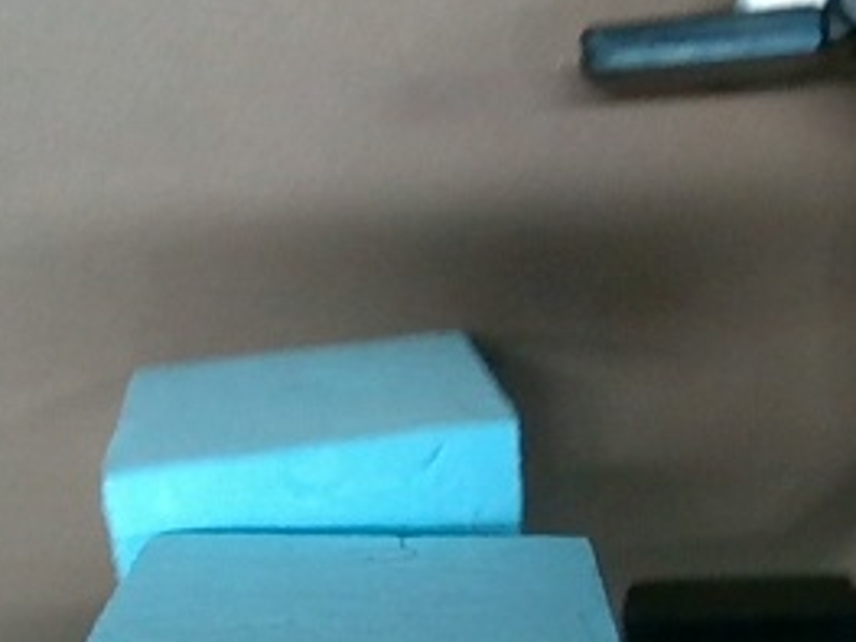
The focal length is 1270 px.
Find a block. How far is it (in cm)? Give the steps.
Position in the image: (379, 435)
Edge pixels: (106, 470), (514, 428)
Apparent size = sqrt((514 - 106)**2 + (470 - 428)**2) = 410 px
True size ~ 5.6 cm
Distance = focal length * true size / apparent size = 1270 * 5.6 / 410 = 17.3 cm
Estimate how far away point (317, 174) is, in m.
0.234
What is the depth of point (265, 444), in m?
0.176
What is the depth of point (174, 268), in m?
0.234
